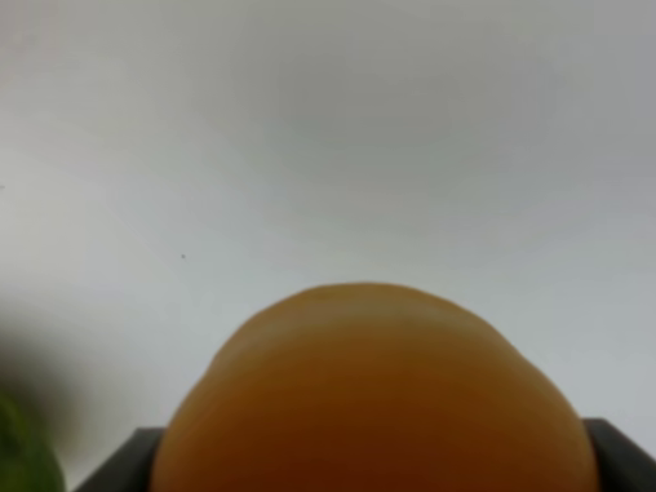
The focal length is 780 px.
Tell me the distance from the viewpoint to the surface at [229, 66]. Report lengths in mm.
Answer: around 179 millimetres
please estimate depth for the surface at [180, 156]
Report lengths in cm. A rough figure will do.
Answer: around 19 centimetres
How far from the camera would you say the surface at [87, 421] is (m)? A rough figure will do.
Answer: around 0.22 metres
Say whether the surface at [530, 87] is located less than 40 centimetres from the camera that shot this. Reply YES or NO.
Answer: YES
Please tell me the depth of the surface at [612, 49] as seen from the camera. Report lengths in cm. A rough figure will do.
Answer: around 18 centimetres
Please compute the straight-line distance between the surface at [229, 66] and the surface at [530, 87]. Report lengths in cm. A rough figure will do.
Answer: around 7 centimetres
